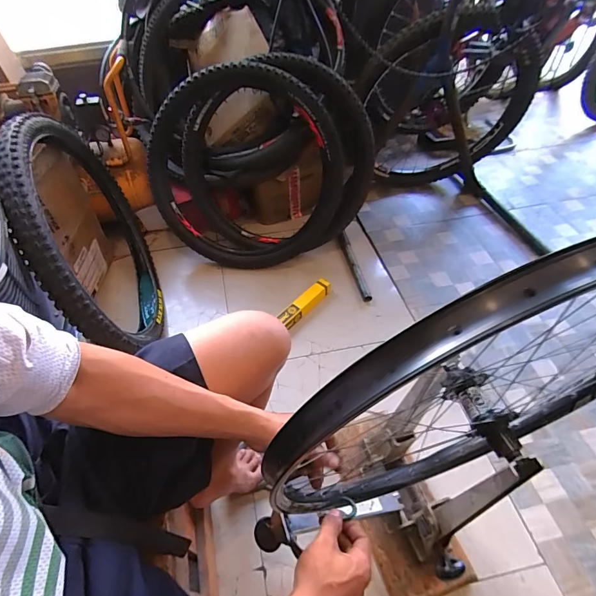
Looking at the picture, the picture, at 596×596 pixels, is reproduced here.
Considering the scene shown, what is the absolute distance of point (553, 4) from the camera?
87.7cm

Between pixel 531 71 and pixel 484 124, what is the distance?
2.087 feet

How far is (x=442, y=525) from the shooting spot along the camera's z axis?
659mm

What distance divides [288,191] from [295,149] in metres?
0.158

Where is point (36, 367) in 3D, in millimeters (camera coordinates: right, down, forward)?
(-225, 59, 302)

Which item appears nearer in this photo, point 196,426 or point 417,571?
point 196,426

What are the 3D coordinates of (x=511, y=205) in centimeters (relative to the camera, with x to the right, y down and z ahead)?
(92.2, -40.8, 168.1)

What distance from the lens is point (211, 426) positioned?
0.455 m

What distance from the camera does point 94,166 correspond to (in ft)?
3.673

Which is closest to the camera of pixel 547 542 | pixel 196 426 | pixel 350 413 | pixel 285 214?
pixel 350 413

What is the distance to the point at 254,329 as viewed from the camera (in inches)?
21.57

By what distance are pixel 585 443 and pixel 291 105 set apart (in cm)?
124.4

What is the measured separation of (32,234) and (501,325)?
782mm

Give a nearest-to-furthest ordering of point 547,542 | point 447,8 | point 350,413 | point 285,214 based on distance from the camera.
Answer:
point 350,413 < point 547,542 < point 447,8 < point 285,214

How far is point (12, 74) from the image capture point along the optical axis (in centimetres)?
117.3

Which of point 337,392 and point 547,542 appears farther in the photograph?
point 547,542

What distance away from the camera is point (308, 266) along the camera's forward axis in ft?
4.550

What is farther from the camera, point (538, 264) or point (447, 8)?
point (447, 8)

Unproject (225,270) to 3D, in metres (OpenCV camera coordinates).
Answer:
(-0.281, -0.104, 1.373)

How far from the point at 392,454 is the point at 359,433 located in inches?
4.00

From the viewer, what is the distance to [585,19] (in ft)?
4.897

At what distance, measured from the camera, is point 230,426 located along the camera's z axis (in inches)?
18.32

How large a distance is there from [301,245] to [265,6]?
76.4 cm
